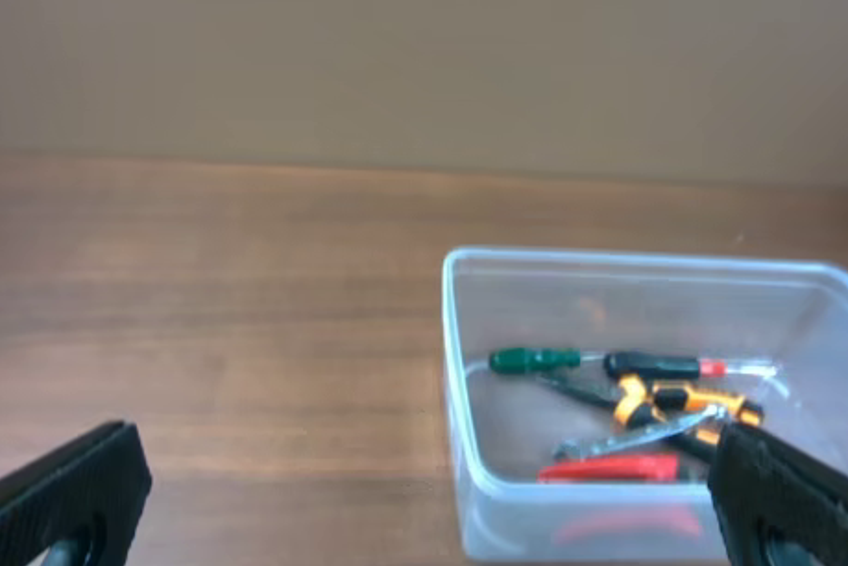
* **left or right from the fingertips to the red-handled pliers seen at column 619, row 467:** Right
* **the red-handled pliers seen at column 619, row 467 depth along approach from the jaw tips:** 21.2cm
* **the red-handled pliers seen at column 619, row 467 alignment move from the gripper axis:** Right: 12.1cm; down: 23.0cm
